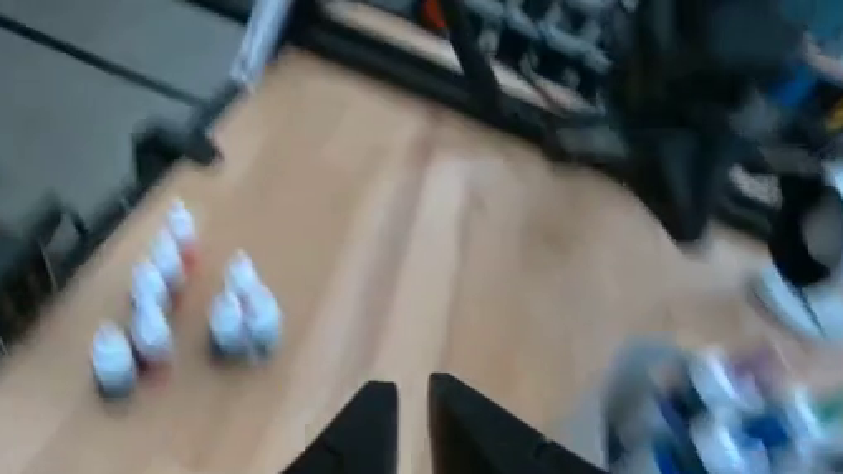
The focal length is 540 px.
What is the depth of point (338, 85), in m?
0.554
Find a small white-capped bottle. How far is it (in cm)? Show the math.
Position in the image: (113, 350)
Edge pixels: (93, 365), (133, 355)
Size in the image = √((133 − 93)² + (365 − 355)²) = 41 px
True size ≈ 1.8 cm
Distance = focal length × true size / size in the image = 540 × 1.8 / 41 = 23.7 cm
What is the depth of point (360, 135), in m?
0.505
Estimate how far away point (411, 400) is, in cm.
33.0
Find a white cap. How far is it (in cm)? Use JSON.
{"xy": [164, 247], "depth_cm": 29.3}
